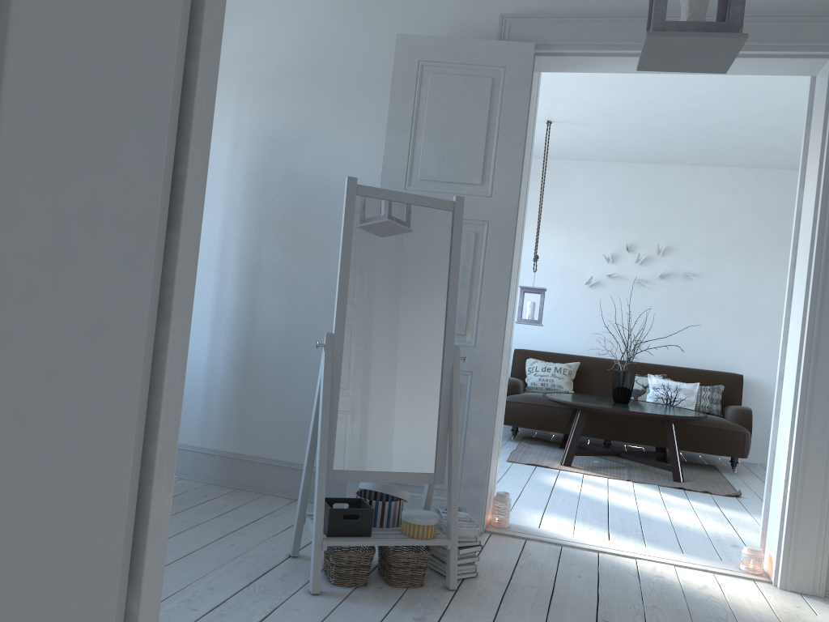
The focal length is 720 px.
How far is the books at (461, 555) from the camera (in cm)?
285.8
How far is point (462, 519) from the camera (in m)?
2.849
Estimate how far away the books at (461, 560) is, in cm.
286.0
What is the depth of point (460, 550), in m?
2.843
